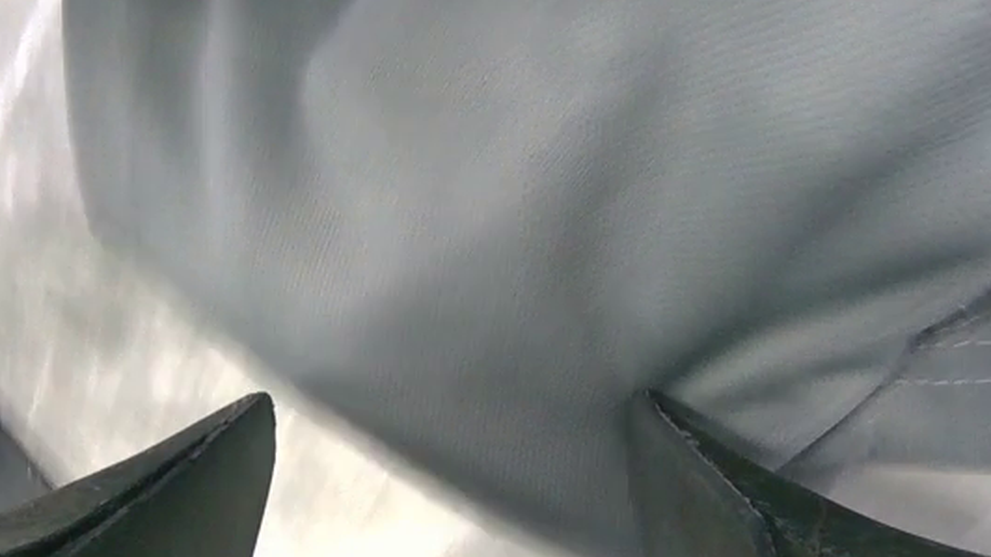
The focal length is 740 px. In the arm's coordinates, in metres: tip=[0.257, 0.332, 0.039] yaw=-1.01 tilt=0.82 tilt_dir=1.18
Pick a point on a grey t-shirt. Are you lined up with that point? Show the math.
Grey t-shirt: pixel (570, 159)
Spot straight below the gripper: (494, 387)
Error right in the picture ≈ 0.018 m
Error up in the picture ≈ 0.050 m
Picture right, in the arm's axes = (cos(yaw), sin(yaw)) = (cos(-1.01), sin(-1.01)) = (0.532, -0.847)
Picture up, in the arm's axes = (-sin(yaw), cos(yaw)) = (0.847, 0.532)
Move = error right × picture right + error up × picture up = 0.018 × (0.532, -0.847) + 0.050 × (0.847, 0.532) = (0.052, 0.011) m
New position = tip + move = (0.257, 0.332) + (0.052, 0.011) = (0.309, 0.343) m
Distance to move = √(0.052² + 0.011²) = 0.053 m
Lined up (within 0.02 m)? 0.053 ≥ 0.02, so no
